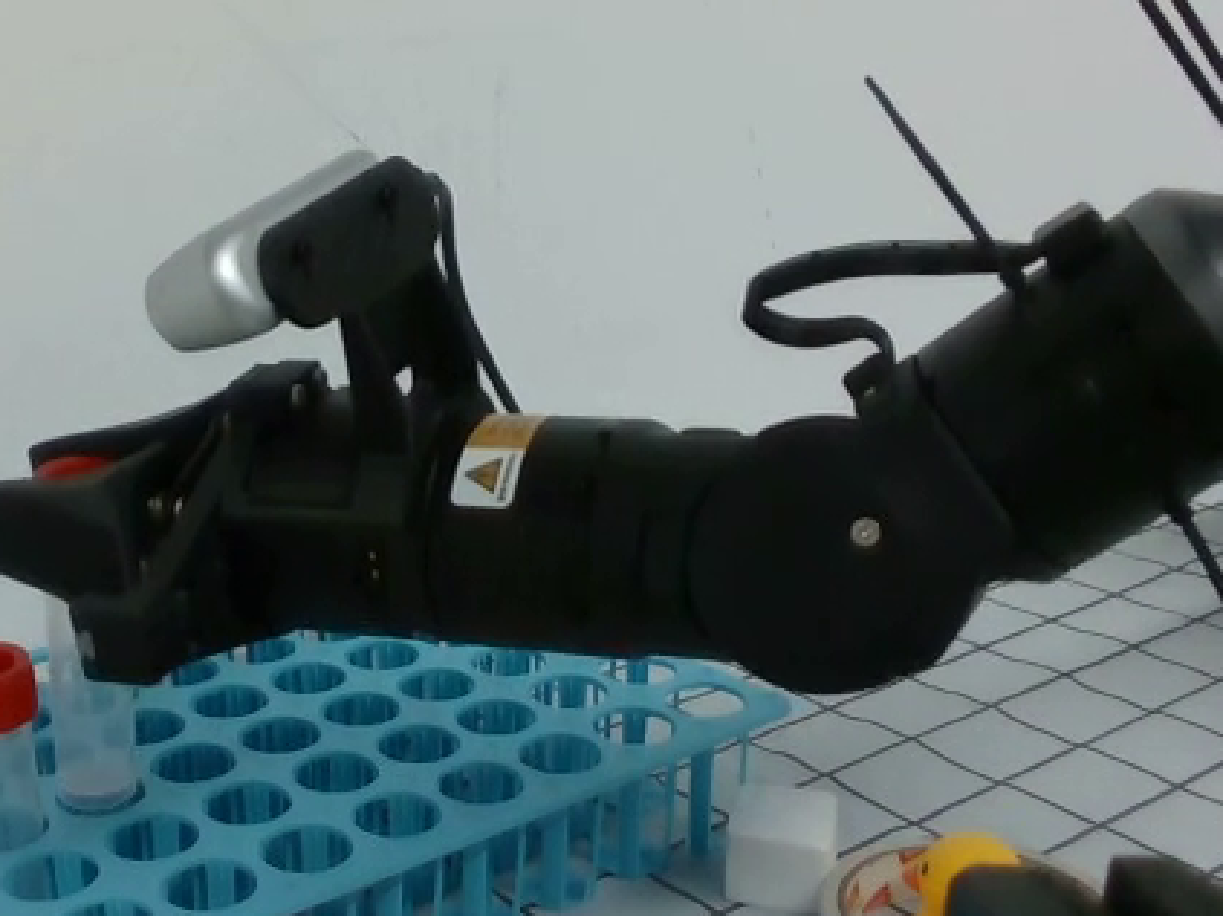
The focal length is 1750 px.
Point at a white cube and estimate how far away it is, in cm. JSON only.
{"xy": [784, 842], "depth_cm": 58.4}
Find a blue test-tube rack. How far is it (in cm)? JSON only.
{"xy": [345, 804], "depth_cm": 53.8}
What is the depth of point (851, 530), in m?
0.387
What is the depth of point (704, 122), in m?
0.872
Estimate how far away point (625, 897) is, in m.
0.600
